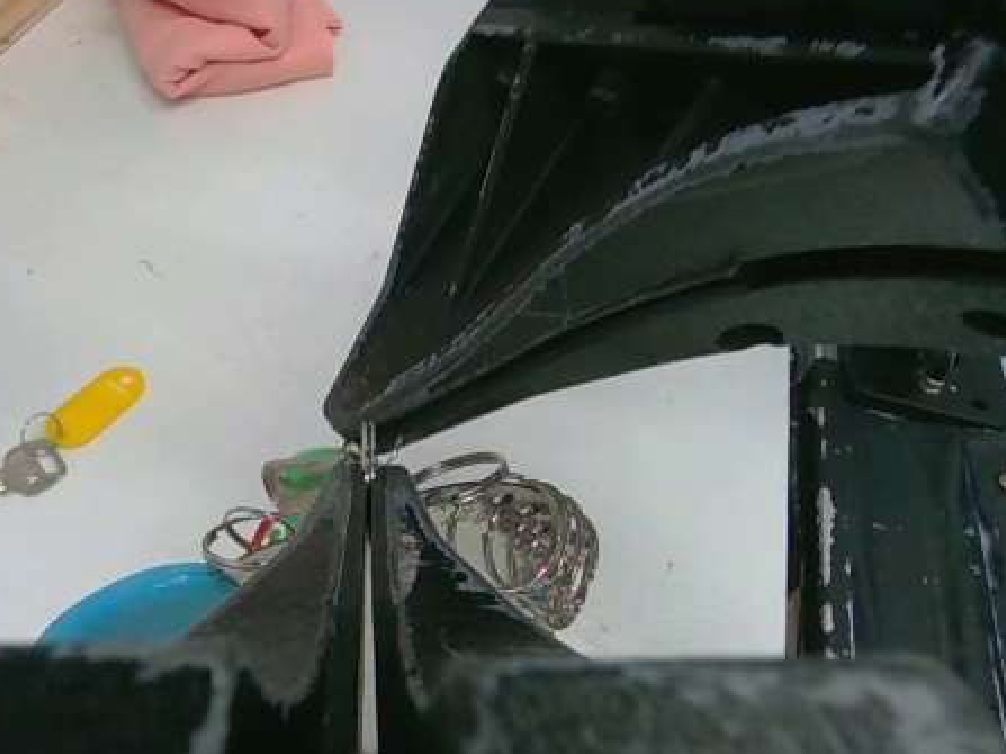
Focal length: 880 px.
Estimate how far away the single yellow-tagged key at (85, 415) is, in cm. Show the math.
True span ≈ 4.8 cm
Edge pixels: (53, 442), (139, 370)
Apparent span = √((139 - 53)² + (442 - 370)²) = 112 px
Distance from the camera = focal length × true span / apparent span = 880 × 4.8 / 112 = 37.7 cm
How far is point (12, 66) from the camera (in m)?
0.543
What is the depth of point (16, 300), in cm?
40.9
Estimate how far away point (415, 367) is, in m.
0.150
